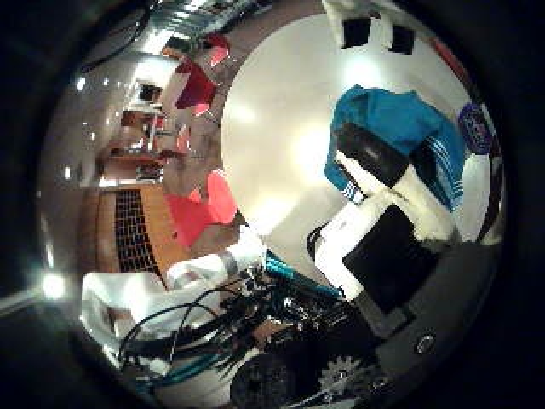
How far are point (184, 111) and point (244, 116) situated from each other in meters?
3.79

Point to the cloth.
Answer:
(401,128)

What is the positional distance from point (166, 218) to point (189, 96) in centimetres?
384.8

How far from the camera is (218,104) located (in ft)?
5.69

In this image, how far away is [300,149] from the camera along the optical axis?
28.7 centimetres

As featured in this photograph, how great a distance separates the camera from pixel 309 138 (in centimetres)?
27.2

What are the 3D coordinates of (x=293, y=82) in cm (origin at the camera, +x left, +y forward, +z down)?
(-6.2, 27.1, -32.2)

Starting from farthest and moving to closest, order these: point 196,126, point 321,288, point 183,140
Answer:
point 196,126 → point 183,140 → point 321,288

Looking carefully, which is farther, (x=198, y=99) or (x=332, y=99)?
(x=198, y=99)

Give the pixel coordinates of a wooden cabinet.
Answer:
(137, 230)

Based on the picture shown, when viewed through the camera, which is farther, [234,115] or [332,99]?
[234,115]

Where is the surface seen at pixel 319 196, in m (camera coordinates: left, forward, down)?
(-0.106, 0.274, -0.009)

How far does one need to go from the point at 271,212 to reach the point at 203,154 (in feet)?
7.77

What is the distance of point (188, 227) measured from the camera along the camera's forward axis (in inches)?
36.99

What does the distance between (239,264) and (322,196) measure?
0.34m

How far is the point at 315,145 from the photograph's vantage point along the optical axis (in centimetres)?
26.6

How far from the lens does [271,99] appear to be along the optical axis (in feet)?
1.03

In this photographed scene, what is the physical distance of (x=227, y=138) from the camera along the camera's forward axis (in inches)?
17.25

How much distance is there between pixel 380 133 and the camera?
13.1 cm

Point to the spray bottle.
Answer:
(474,128)
